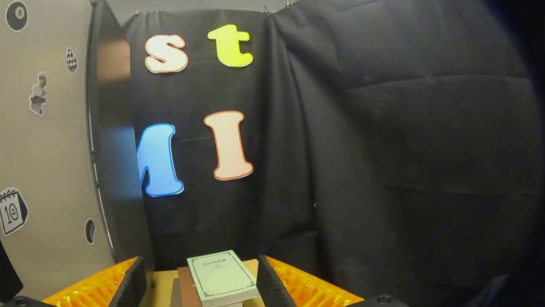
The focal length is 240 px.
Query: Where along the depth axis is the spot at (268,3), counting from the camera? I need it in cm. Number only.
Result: 99.5
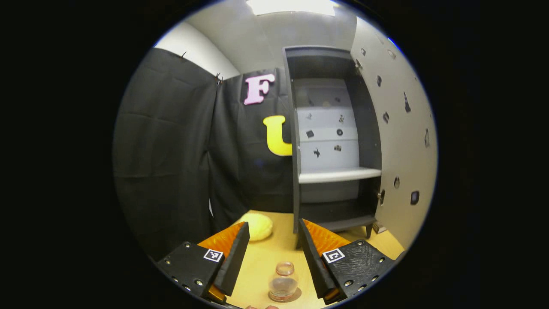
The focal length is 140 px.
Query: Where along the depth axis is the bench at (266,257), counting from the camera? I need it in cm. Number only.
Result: 45.0
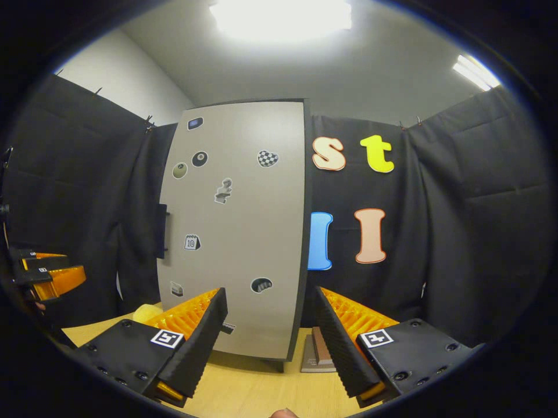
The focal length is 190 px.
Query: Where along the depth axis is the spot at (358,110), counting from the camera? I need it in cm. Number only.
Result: 106.6
